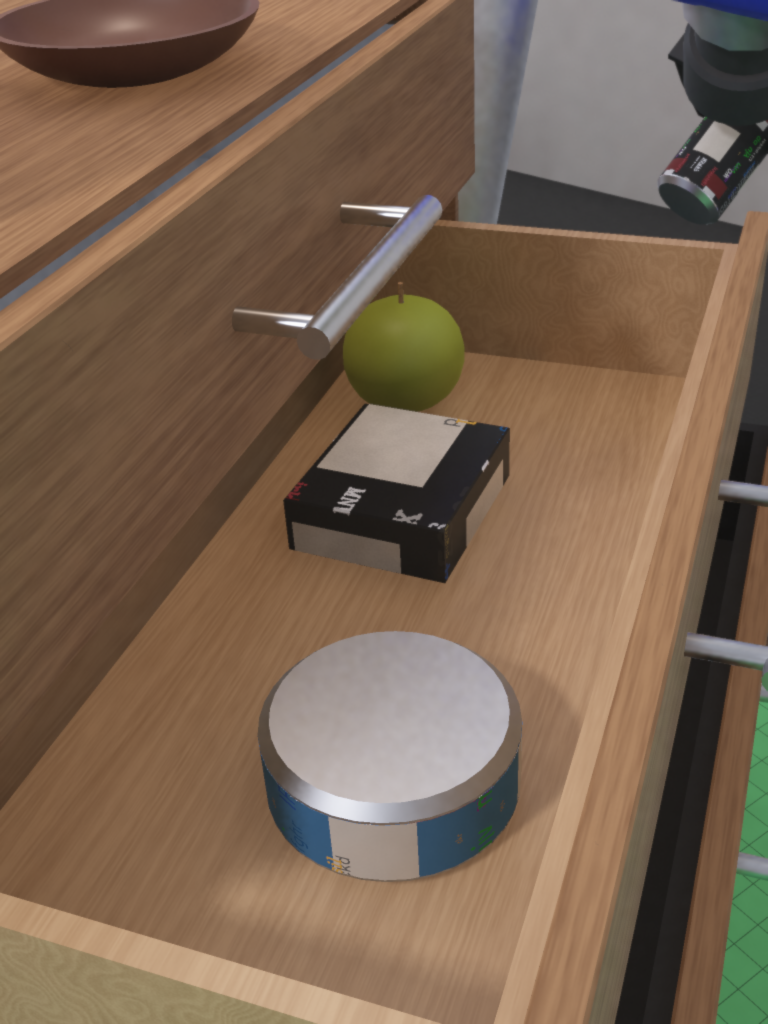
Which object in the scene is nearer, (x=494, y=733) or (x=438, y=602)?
(x=494, y=733)

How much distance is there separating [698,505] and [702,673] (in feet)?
0.754

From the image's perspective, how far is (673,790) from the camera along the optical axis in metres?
0.517

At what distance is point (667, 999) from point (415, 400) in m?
0.306

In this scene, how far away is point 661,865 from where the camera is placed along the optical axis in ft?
1.591

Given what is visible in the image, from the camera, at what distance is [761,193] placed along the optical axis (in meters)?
3.199

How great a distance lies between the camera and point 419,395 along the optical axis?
575 millimetres

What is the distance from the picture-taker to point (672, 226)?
3.305 metres

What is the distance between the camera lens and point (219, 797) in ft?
1.303

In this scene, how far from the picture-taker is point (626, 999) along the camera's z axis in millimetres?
437

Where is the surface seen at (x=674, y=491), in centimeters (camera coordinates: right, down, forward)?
(9.3, -0.7, 37.6)

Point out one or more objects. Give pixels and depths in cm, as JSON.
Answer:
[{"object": "box", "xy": [399, 491], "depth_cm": 49.4}]

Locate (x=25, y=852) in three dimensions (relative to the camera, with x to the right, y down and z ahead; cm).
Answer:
(-11.6, 11.0, 38.2)

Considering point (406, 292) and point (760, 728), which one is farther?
point (760, 728)

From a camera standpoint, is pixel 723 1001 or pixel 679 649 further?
pixel 723 1001

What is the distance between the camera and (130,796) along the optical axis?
0.399 metres

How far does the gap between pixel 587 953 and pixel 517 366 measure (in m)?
0.430

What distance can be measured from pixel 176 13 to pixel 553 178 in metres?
3.369
